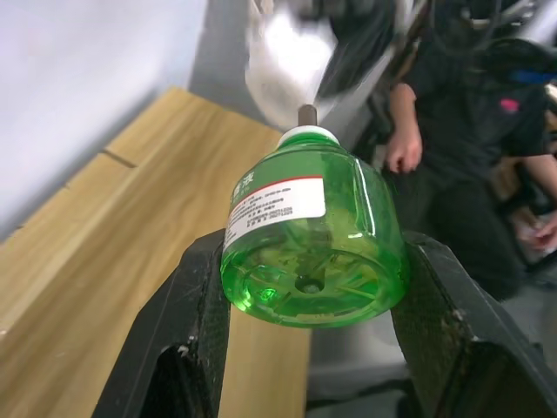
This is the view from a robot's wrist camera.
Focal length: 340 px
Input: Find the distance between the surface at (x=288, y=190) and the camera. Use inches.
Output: 2.8 inches
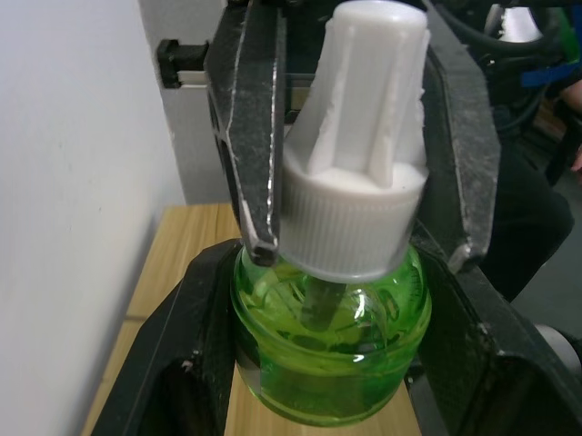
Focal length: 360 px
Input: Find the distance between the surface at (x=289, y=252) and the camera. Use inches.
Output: 2.4 inches
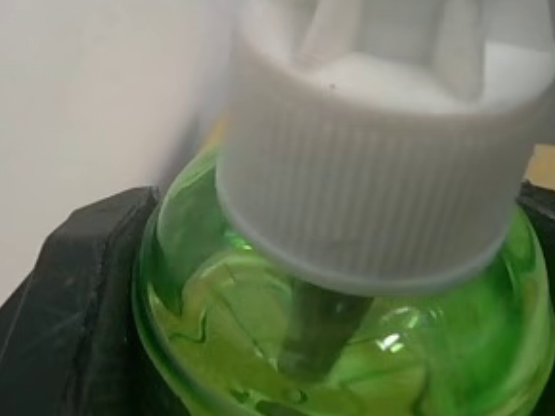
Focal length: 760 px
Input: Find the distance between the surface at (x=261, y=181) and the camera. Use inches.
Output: 2.4 inches
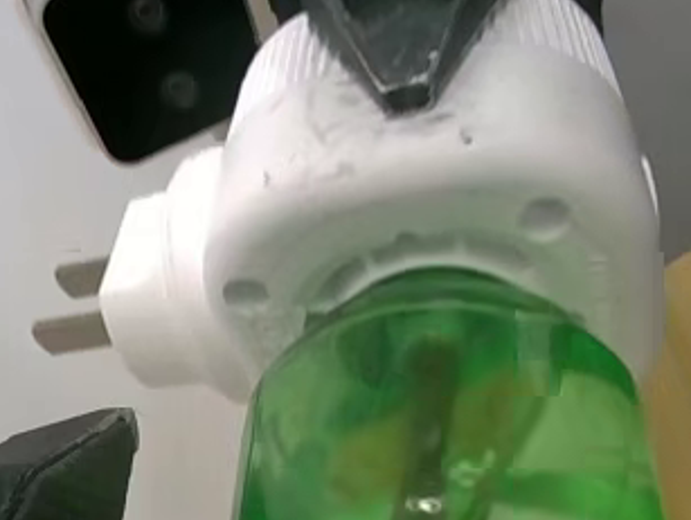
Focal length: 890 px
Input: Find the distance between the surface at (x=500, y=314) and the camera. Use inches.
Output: 3.5 inches
